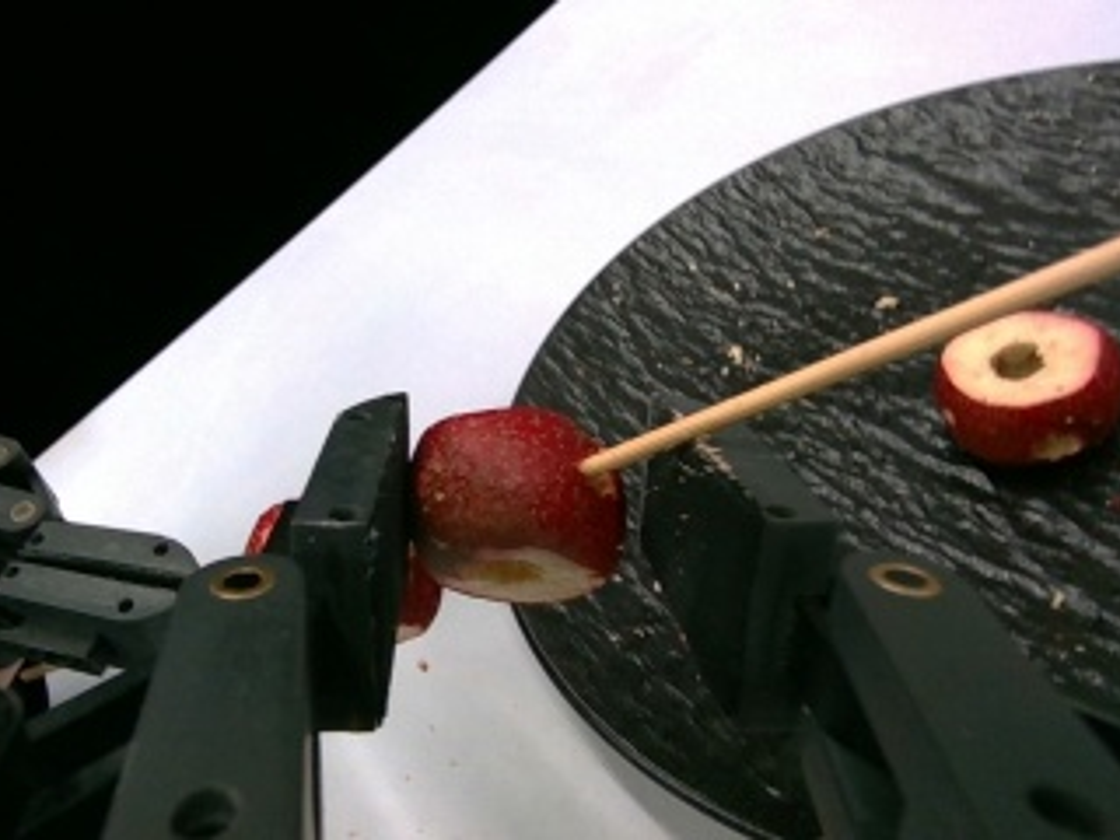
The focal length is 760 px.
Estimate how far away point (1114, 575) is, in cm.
12.8
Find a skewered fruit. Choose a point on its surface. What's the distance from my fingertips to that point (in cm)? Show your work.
Where the fingertips would meet: pixel (534, 463), depth ≈ 11.2 cm
Skewered fruit: pixel (512, 505), depth ≈ 9.3 cm
Ahead = object depth − fingertip depth = 9.3 − 11.2 = -1.9 cm
Right of the fingertips ≈ -0.4 cm
Down from the fingertips ≈ 0.4 cm
Straight-line distance = √(ahead² + right² + down²) = √((-1.9)² + (-0.4)² + 0.4²) = 2.0 cm
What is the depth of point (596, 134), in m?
0.370
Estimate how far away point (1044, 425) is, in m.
0.138
